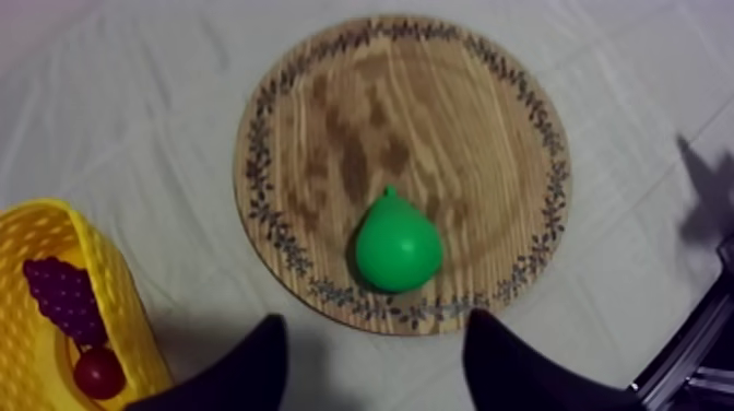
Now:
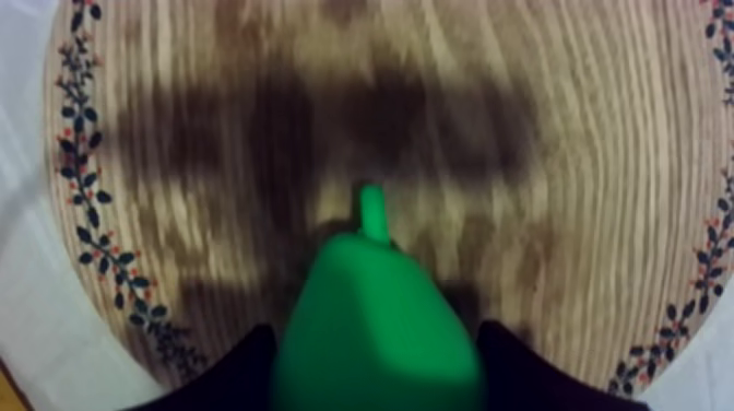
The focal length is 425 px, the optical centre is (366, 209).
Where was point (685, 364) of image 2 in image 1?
[563, 281]
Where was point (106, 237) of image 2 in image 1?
[267, 204]
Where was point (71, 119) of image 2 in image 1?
[254, 152]
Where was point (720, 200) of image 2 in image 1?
[548, 186]
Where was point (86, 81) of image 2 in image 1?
[264, 137]
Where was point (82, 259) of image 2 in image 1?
[248, 217]
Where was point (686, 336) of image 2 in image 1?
[550, 253]
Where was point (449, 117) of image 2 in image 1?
[419, 160]
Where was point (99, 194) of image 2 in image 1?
[267, 185]
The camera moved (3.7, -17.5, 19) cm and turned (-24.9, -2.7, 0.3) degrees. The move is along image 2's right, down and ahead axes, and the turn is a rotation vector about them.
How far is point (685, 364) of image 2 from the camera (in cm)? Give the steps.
In image 1: (563, 281)
Lens distortion: too large to triangulate
Estimated depth ≈ 16.6 cm
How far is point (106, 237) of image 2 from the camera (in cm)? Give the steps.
In image 1: (267, 204)
Lens distortion: too large to triangulate
Estimated depth ≈ 15.8 cm
